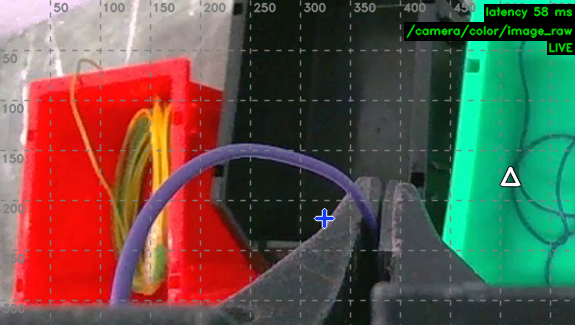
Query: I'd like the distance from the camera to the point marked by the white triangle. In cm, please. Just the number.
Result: 34.4
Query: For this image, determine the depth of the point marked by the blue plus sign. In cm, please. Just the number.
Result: 41.1
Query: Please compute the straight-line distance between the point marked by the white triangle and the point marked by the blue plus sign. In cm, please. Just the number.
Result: 12.1
